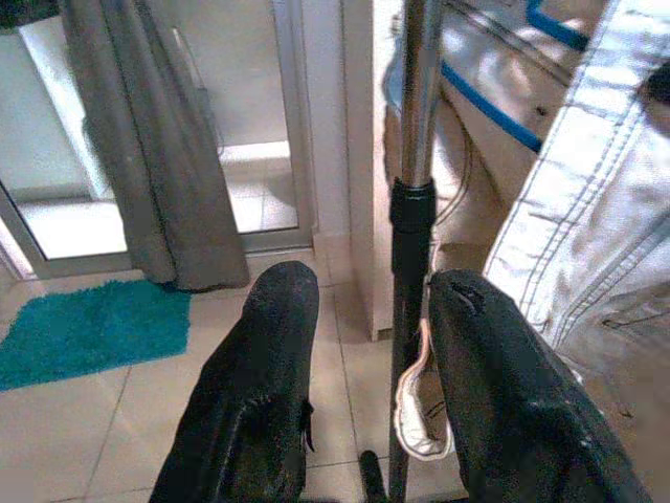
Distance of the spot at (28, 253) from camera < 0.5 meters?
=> no
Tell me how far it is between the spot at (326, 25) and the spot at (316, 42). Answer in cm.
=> 4.1 centimeters
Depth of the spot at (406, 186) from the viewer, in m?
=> 0.249 meters
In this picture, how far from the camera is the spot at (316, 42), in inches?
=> 38.9 inches
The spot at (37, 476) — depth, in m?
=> 0.851 meters
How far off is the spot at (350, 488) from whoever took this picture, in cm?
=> 82.6 centimeters
